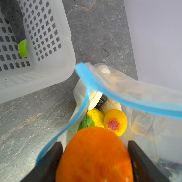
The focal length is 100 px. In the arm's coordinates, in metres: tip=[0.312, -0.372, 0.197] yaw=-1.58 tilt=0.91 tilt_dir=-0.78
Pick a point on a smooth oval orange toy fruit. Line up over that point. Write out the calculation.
Smooth oval orange toy fruit: at (95, 157)
Going straight down, the gripper lands at: (92, 149)
Error right in the image ≈ -0.019 m (as if seen from straight overhead; perspective puts the point's pixel right of the landing spot)
Error up in the image ≈ 0.007 m (as if seen from straight overhead; perspective puts the point's pixel below the landing spot)
Image right, in the arm's axes = (cos(yaw), sin(yaw)) = (cos(-1.58), sin(-1.58)) = (-0.009, -1.000)
Image up, in the arm's axes = (-sin(yaw), cos(yaw)) = (1.000, -0.009)
Move = error right × image right + error up × image up = -0.019 × (-0.009, -1.000) + 0.007 × (1.000, -0.009) = (0.007, 0.019) m
Target = tip + move = (0.312, -0.372) + (0.007, 0.019) = (0.319, -0.353) m
Length of the move = √(0.007² + 0.019²) = 0.02025 m
Already lined up (within 0.02 m)? 0.02025 ≥ 0.02, so no
